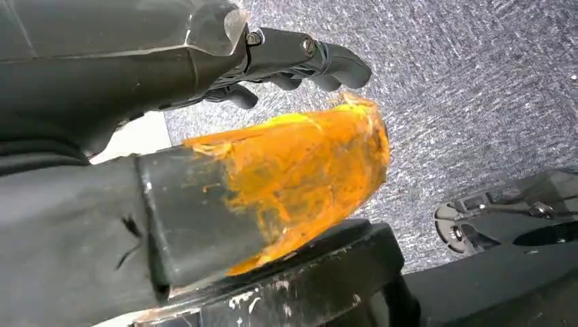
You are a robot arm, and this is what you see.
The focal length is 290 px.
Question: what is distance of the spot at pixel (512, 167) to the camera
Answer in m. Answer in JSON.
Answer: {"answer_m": 0.440}

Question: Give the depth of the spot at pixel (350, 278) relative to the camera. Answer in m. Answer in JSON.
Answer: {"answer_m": 0.087}

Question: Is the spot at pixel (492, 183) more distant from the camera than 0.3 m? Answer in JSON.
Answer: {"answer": true}

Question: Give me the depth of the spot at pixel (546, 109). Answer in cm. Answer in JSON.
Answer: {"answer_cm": 40.9}

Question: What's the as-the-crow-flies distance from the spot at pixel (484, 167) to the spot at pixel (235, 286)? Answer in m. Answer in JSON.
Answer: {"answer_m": 0.501}

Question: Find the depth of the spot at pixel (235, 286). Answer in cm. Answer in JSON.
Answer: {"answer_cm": 8.3}

